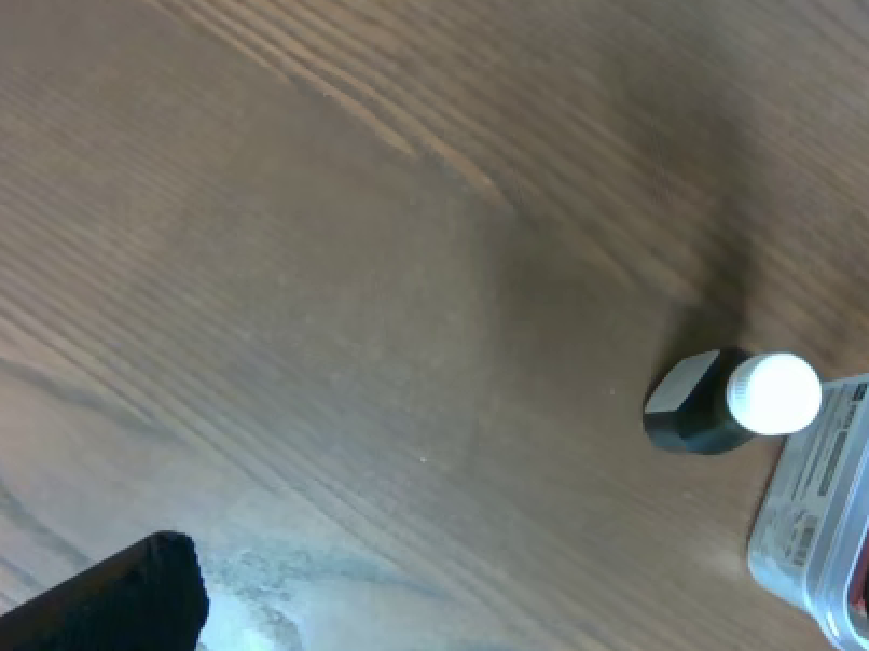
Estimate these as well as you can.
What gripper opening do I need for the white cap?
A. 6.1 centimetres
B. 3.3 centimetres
B
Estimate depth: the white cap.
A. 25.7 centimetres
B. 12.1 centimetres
A
